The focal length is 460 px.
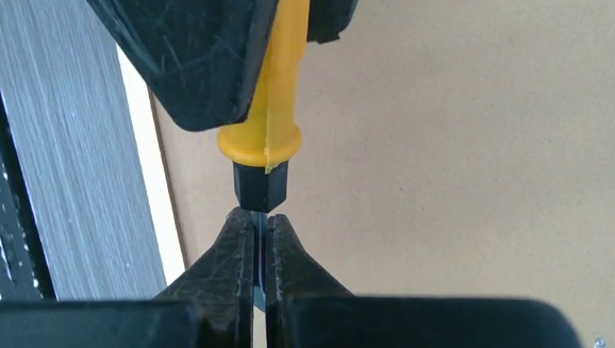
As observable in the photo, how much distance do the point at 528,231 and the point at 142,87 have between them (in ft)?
0.952

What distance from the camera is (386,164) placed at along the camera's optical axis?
0.330m

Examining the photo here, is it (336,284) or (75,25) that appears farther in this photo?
(75,25)

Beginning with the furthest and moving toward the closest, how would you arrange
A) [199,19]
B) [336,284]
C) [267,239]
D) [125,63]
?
[125,63] > [267,239] > [336,284] > [199,19]

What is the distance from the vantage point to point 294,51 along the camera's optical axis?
90 mm

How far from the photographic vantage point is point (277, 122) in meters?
0.096

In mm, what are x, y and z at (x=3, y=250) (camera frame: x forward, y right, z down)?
(318, -222, 56)

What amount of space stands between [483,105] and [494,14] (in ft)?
0.209

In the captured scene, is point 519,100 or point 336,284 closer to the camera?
point 336,284

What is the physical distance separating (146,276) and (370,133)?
0.192 meters

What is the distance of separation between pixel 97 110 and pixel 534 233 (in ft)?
1.066

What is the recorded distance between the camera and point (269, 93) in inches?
3.60

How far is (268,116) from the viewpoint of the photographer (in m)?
0.094

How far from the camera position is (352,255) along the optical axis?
33.3 cm

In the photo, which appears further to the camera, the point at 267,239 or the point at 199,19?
the point at 267,239

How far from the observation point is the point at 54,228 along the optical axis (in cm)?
32.0

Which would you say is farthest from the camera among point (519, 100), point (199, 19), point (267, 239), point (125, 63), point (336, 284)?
point (519, 100)

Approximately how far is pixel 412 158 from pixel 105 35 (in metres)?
0.234

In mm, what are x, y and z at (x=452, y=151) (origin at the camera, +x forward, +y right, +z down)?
(333, 102, -16)

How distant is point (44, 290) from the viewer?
1.060ft

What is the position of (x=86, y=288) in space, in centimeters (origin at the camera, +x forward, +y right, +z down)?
(32.5, -16.2, 8.4)

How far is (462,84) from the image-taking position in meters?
0.330

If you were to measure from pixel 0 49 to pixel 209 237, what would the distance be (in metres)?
0.200
